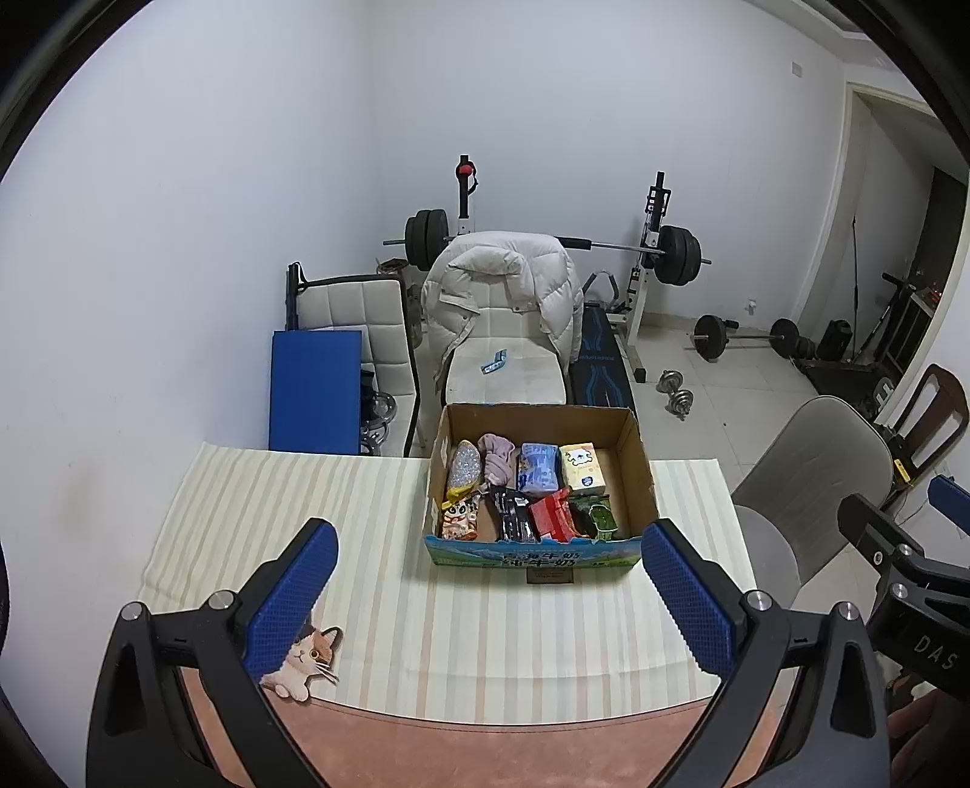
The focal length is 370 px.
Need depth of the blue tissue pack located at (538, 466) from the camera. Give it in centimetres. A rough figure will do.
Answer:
63 cm
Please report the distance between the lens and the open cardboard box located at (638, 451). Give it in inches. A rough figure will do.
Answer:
23 in
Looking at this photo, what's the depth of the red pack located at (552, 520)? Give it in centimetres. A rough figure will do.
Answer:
56 cm
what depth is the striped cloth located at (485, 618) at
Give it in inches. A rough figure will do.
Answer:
19 in
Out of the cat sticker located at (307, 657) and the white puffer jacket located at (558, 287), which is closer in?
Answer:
the cat sticker
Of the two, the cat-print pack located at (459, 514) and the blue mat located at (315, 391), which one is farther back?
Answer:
the blue mat
